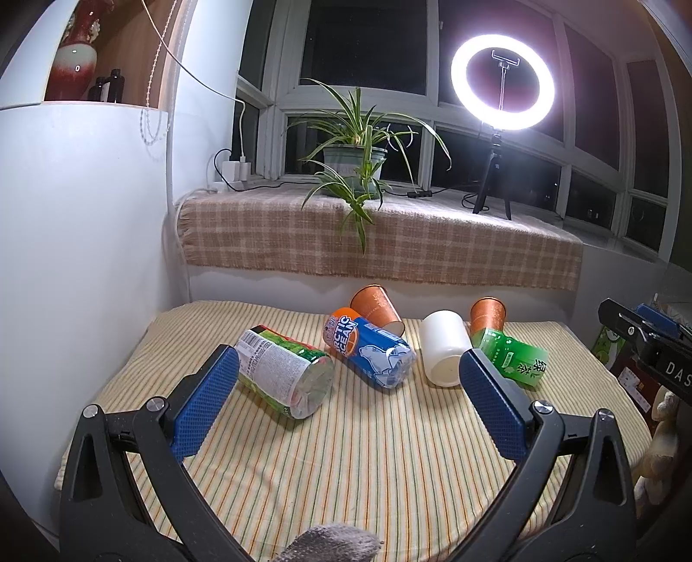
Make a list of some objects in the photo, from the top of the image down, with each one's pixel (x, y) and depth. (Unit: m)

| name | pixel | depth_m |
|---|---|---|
| ring light | [498, 119] | 0.466 |
| green potted plant | [350, 160] | 0.529 |
| plaid tablecloth | [437, 240] | 0.468 |
| orange paper cup | [372, 302] | 0.417 |
| orange paper cup | [487, 312] | 0.408 |
| white plastic bottle | [444, 336] | 0.329 |
| blue Arctic Ocean can | [384, 356] | 0.302 |
| green tea package | [520, 362] | 0.303 |

